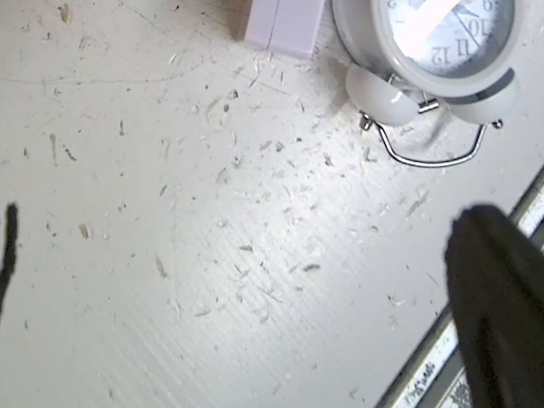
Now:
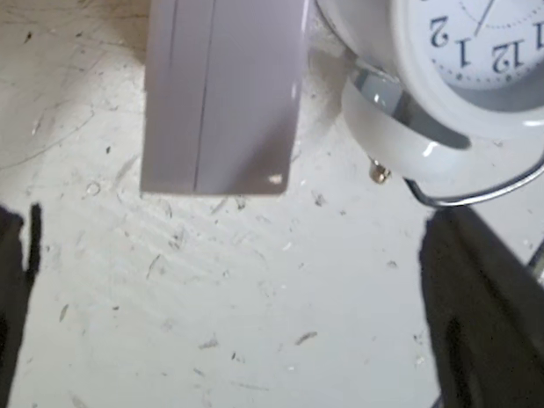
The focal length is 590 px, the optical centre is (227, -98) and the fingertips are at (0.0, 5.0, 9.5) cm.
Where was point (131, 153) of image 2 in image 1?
[218, 94]
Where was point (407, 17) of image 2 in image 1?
[380, 13]
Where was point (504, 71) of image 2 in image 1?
[439, 64]
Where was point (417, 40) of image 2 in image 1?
[387, 29]
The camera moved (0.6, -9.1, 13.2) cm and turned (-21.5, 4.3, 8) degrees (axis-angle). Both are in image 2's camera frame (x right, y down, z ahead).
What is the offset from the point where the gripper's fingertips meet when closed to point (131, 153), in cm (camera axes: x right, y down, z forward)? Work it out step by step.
Match in image 1: (218, 94)
Lens distortion: small
With the camera's turn undone = (218, 94) rotated by (21.5, -4.3, -8) degrees = (185, -131)
Parallax in y = -131 - 153 = -284 px
Pixels from centre = -131 - (-98) = -33 px
Depth = (focal length · move down - pixels from centre · move ahead) / parallax = (590 · (-9.1) - (-33) · 13.2) / (-284) = (-5369 - (-435.6)) / (-284) = -4933.4 / (-284) = 17.4 cm
Right of the camera ≈ -2.8 cm
Down from the camera ≈ 6.9 cm
From the fingertips = (right, down, depth) - fingertips = (-2.8, 6.9, 17.4) - (0.0, 5.0, 9.5) = (-2.8, 1.9, 7.9) cm
Would closing now pinch that exact spot? no
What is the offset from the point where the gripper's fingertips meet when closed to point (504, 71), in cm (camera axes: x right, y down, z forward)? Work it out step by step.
Match in image 1: (439, 64)
Lens distortion: small
With the camera's turn undone = (439, 64) rotated by (21.5, -4.3, -8) degrees = (390, -189)
Parallax in y = -189 - 71 = -260 px
Pixels from centre = -189 - (-98) = -91 px
Depth = (focal length · move down - pixels from centre · move ahead) / parallax = (590 · (-9.1) - (-91) · 13.2) / (-260) = (-5369 - (-1201.2)) / (-260) = -4167.8 / (-260) = 16.0 cm
Right of the camera ≈ 7.5 cm
Down from the camera ≈ 4.3 cm
From the fingertips = (right, down, depth) - fingertips = (7.5, 4.3, 16.0) - (0.0, 5.0, 9.5) = (7.5, -0.7, 6.5) cm
Would closing now pinch that exact spot? no
